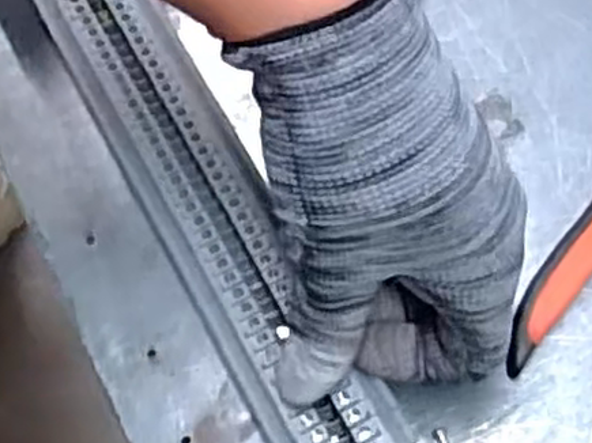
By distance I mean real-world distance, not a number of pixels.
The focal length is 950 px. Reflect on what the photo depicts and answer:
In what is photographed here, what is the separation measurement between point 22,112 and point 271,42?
215 mm

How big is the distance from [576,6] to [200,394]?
0.235 m

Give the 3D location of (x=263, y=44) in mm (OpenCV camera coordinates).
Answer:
(-8, -45, 244)

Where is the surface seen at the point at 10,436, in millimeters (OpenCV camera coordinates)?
(-231, 178, 826)

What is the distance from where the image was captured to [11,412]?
83.1 cm

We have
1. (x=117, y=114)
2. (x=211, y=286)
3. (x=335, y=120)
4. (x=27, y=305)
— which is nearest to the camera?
(x=335, y=120)

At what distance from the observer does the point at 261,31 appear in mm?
244

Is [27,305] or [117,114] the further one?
[27,305]

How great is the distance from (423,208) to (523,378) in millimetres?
118

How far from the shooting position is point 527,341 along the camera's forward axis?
34.7cm

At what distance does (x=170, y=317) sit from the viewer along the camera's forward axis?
38.4 cm

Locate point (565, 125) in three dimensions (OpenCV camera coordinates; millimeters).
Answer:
(114, -41, 391)

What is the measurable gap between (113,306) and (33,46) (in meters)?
0.127

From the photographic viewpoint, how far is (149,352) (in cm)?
37.9

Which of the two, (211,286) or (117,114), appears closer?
(211,286)

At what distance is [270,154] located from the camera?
0.867 ft

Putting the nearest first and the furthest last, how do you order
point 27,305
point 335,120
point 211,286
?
point 335,120 < point 211,286 < point 27,305

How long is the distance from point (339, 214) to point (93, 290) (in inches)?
6.50

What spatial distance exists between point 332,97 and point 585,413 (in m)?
0.171

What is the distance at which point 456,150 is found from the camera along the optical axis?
262 millimetres

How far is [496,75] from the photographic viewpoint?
1.330 feet

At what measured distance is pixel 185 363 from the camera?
0.375 metres

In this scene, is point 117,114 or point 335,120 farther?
point 117,114
